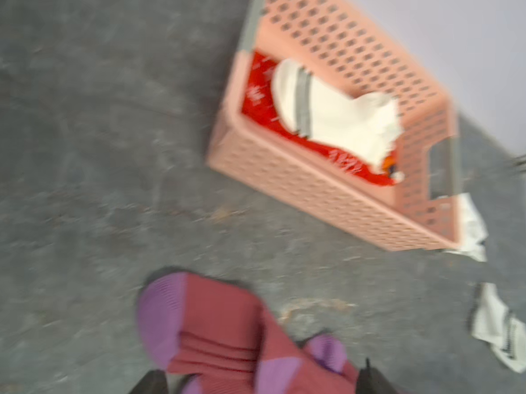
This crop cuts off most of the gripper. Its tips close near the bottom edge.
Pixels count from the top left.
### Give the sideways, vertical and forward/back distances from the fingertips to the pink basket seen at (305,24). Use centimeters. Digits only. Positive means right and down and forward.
(+5.8, -11.8, +35.2)

